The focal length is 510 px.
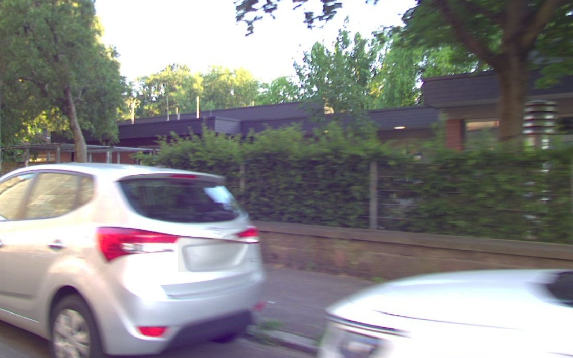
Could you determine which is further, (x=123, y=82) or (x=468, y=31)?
(x=123, y=82)

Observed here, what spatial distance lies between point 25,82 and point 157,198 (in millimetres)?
13225

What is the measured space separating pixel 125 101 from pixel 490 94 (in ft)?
31.9

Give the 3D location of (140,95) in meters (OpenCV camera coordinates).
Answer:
(-4.42, -2.48, 15.02)

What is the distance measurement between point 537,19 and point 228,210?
5.53 m

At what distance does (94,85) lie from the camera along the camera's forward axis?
14.9m

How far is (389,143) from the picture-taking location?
795 cm

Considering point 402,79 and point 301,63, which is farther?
point 301,63

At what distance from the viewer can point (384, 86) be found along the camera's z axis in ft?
137

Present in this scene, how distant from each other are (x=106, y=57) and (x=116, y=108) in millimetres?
2297

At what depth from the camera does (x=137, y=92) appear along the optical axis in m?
14.9

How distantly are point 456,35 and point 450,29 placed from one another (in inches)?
36.0

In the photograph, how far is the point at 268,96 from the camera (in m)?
64.1

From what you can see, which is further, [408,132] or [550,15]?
[408,132]

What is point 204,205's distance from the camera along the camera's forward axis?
12.6 feet

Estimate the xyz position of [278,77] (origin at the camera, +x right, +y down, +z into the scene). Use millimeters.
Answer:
(-1144, -12467, 64321)

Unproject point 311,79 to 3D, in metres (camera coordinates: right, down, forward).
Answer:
(2.46, -9.97, 52.83)

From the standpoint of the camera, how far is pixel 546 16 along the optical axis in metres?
7.27

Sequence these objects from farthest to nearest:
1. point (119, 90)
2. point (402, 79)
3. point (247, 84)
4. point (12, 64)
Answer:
point (247, 84)
point (402, 79)
point (119, 90)
point (12, 64)

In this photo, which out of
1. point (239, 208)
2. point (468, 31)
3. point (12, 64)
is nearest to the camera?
point (239, 208)

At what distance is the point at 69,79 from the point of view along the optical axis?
1209 centimetres

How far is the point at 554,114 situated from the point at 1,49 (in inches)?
452

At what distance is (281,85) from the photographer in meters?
62.8
